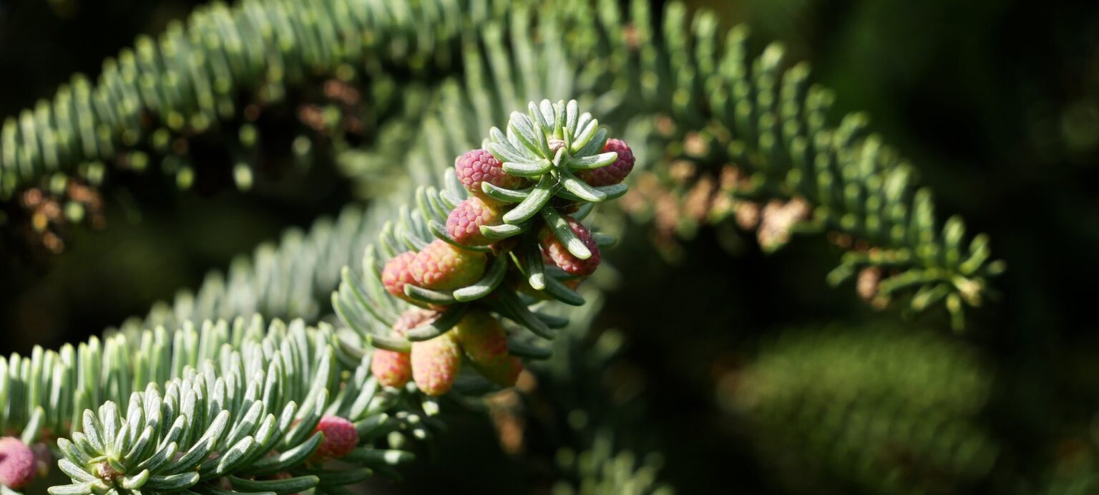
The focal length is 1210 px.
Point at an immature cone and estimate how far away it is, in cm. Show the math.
Pixel: (488, 348)
Edges: (466, 314), (512, 384)
Size in the image = √((512 - 466)² + (384 - 314)²) = 84 px
Physical size ≈ 1.2 cm
Depth = focal length × physical size / size in the image = 1210 × 1.2 / 84 = 17.3 cm
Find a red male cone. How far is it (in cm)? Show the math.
Pixel: (398, 361)
Edges: (383, 384), (418, 308)
Size in the image = √((418 - 383)² + (384 - 308)²) = 84 px
Physical size ≈ 1.3 cm
Depth = focal length × physical size / size in the image = 1210 × 1.3 / 84 = 18.7 cm
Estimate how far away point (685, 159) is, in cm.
24.6
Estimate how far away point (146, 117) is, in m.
0.236
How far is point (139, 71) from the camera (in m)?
0.240
